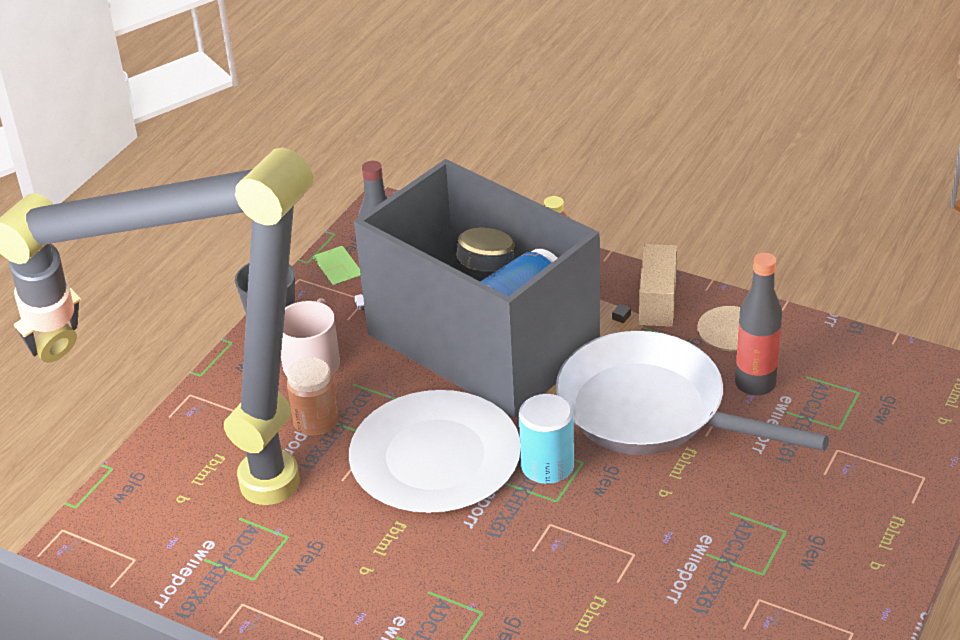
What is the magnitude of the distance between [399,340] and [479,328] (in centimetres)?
20.5

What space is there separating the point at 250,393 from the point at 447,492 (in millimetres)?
316

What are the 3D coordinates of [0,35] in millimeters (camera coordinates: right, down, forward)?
(-1049, -623, 3696)

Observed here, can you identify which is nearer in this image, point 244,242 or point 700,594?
point 700,594

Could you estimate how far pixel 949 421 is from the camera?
7.915 ft

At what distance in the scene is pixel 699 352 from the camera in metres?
2.485

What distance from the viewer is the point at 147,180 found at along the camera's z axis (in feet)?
13.465

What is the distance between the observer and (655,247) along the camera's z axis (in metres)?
2.640

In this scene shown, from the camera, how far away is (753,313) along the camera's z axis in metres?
2.381

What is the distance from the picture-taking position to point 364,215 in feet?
8.154

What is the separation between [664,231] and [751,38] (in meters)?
0.867

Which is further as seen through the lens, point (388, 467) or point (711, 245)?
point (711, 245)

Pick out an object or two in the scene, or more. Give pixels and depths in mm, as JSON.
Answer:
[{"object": "mug", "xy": [310, 334], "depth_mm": 2589}, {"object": "jar", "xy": [312, 396], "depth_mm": 2396}]

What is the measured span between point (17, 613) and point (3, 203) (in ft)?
6.888

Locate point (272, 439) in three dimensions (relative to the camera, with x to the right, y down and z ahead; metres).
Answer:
(-0.283, 0.163, 2.303)

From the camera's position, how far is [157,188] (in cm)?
206.2

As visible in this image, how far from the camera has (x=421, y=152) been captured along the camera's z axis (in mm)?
4137
